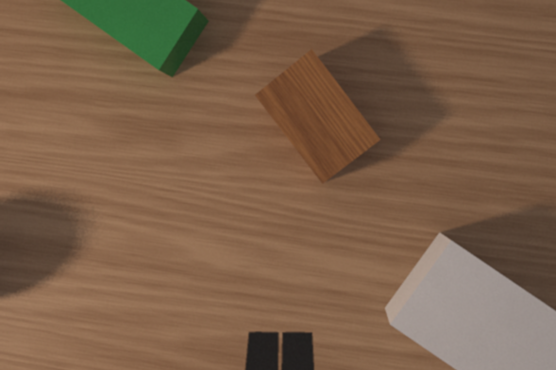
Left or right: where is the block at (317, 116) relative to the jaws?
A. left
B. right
B. right
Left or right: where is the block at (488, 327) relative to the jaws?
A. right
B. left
A. right
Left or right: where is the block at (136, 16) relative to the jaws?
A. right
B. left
B. left
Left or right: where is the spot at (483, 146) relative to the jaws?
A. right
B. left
A. right
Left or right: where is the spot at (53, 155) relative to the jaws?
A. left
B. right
A. left
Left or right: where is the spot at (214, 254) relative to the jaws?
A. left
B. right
A. left
